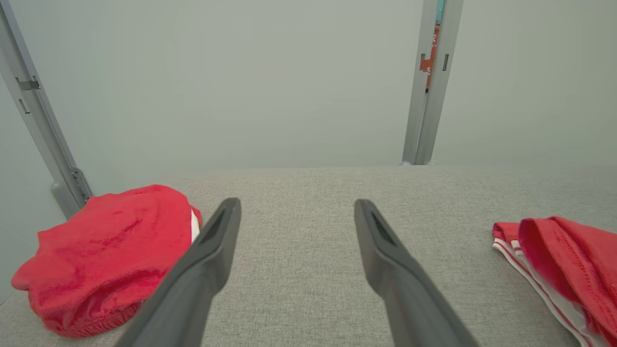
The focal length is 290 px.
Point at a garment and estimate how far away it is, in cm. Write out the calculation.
Pixel: (106, 256)
Opposite edges: (36, 314), (183, 195)
Size in pixels = sqrt((183 - 36)**2 + (314 - 195)**2) = 189 px
Actual size ~ 16.8 cm
Distance from the camera = focal length * actual size / size in pixels = 290 * 16.8 / 189 = 25.8 cm
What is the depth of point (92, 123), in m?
0.779
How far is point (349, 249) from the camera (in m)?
0.279
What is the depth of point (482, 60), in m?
0.620
